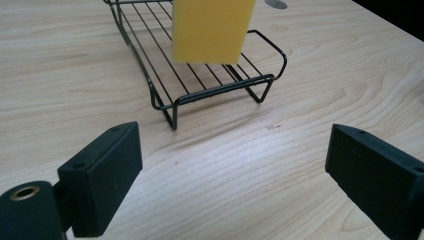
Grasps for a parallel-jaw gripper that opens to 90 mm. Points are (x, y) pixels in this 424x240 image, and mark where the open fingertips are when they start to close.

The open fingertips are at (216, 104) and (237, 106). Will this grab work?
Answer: No

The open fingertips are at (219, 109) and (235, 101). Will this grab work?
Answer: No

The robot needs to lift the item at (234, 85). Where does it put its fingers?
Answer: [[220, 98], [234, 112]]

